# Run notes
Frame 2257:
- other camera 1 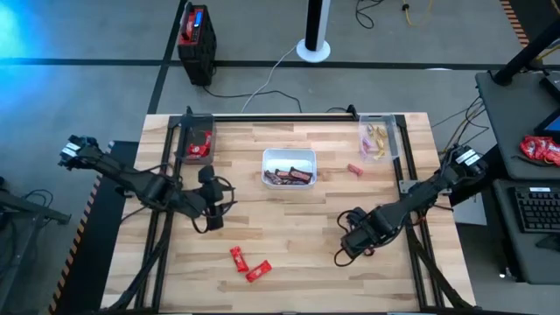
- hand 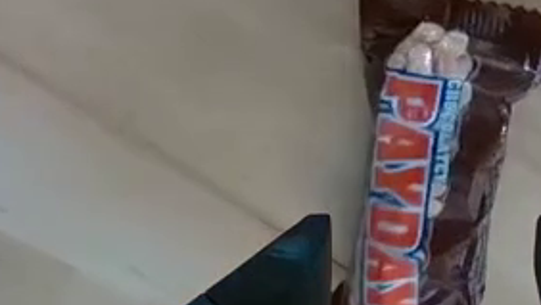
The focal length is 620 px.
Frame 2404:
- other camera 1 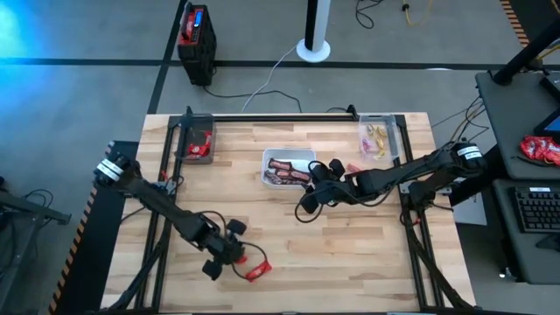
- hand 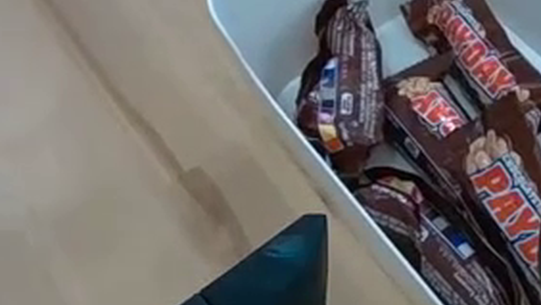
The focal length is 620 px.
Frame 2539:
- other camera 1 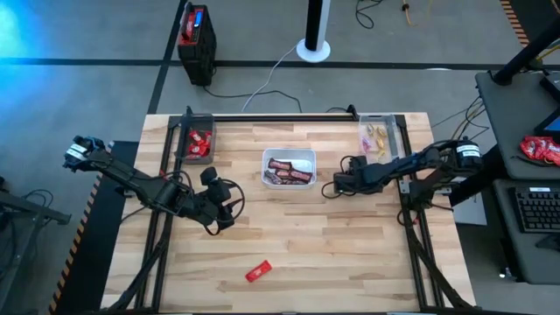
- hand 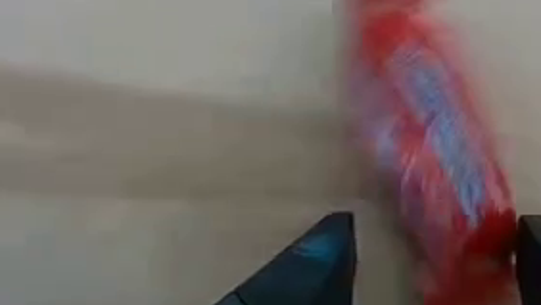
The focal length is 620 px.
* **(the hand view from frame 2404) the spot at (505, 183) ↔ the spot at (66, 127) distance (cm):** 20.8
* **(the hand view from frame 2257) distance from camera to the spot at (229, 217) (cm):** 16.8
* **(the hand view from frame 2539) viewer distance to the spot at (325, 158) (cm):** 11.6
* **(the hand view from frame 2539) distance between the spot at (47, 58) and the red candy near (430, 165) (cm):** 7.4
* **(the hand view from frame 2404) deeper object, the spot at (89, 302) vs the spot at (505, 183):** spot at (89, 302)
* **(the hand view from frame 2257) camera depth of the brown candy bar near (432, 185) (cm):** 12.9
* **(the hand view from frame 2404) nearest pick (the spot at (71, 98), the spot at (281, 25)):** spot at (281, 25)
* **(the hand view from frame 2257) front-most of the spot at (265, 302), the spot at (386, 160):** spot at (265, 302)
